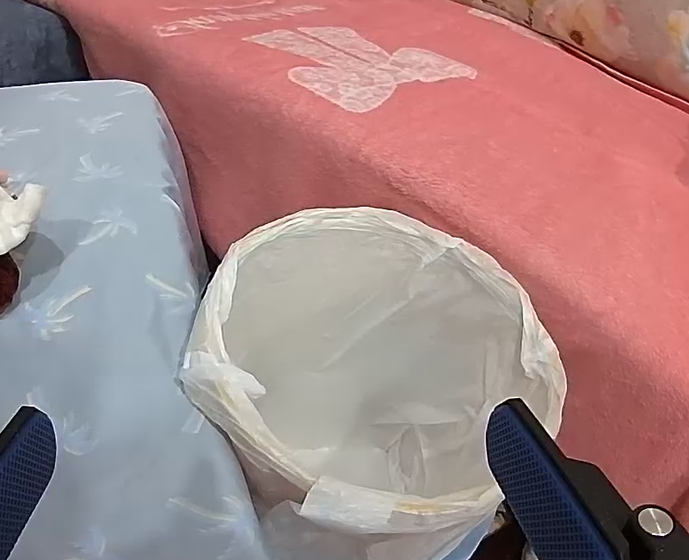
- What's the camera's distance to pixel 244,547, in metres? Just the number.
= 0.232
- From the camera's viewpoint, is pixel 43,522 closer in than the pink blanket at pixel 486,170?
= yep
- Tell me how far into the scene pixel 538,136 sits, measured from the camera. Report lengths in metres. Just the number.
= 0.555
